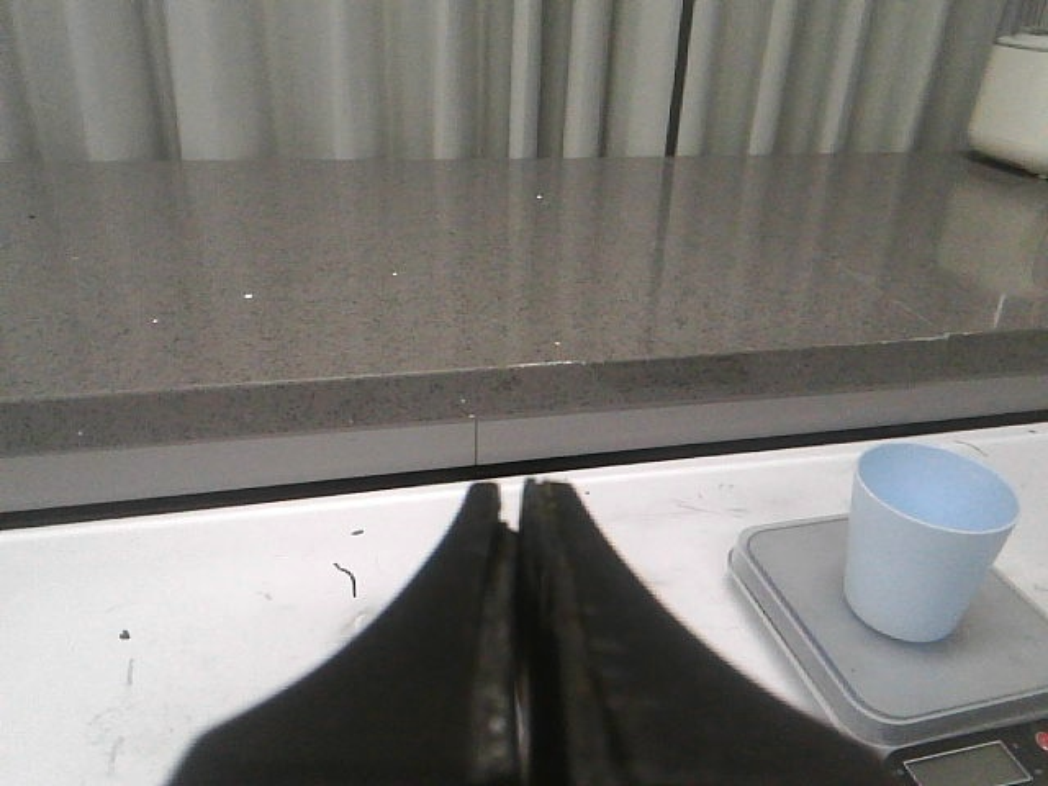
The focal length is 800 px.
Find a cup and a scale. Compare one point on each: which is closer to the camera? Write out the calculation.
Cup: pixel (914, 500), depth ~ 42.6 cm
Scale: pixel (952, 711), depth ~ 38.4 cm
Compare the depths: 38.4 < 42.6
Closer to the camera: scale
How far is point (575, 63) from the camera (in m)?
1.131
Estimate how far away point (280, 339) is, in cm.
59.2
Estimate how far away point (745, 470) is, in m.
0.624
